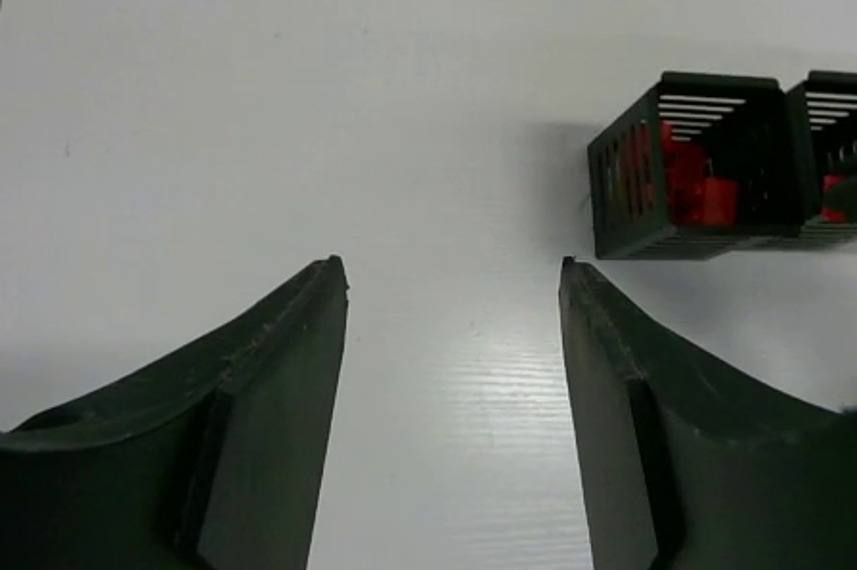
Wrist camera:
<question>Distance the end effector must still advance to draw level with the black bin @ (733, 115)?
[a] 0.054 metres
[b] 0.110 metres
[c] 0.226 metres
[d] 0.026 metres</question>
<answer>c</answer>
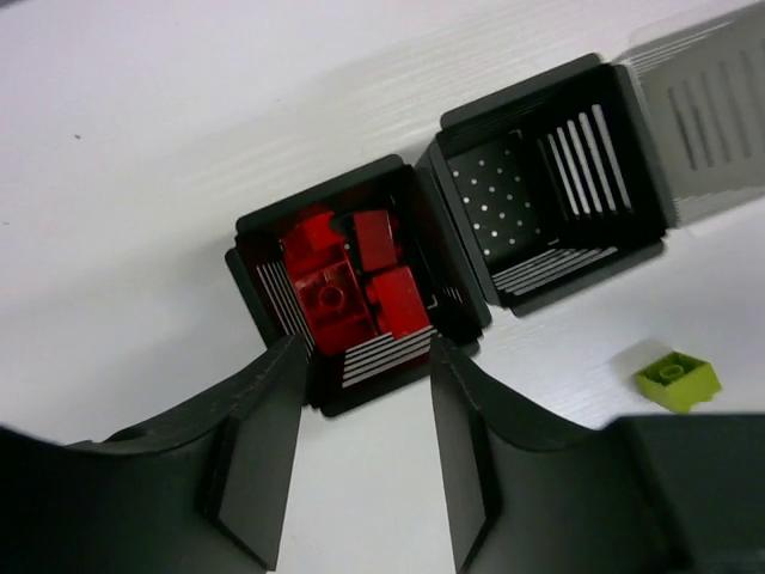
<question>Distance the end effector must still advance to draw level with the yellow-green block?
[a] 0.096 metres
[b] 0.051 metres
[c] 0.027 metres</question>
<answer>b</answer>
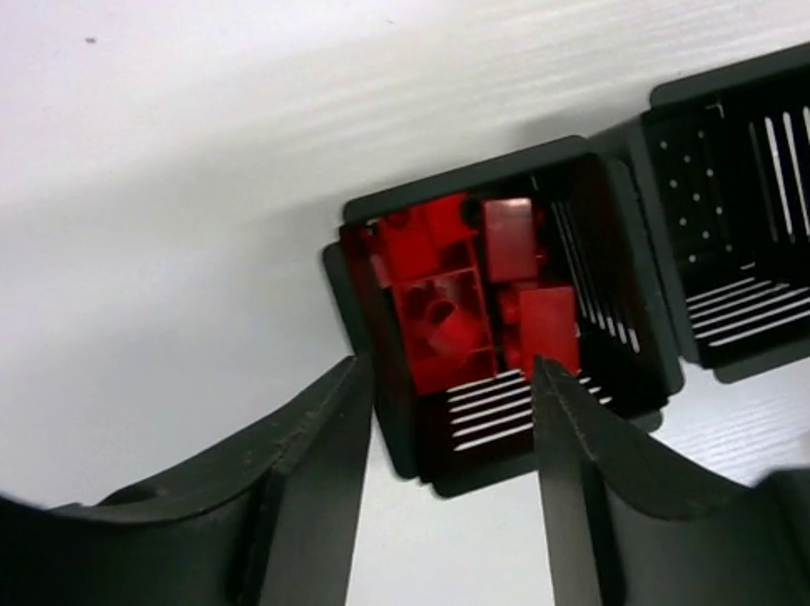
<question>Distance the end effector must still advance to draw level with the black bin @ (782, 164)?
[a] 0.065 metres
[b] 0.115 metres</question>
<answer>b</answer>
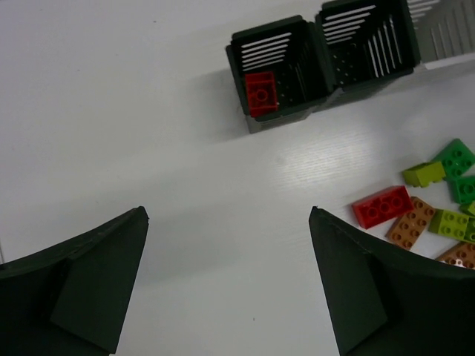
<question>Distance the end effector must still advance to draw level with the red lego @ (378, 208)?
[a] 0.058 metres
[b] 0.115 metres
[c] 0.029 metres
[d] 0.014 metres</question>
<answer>b</answer>
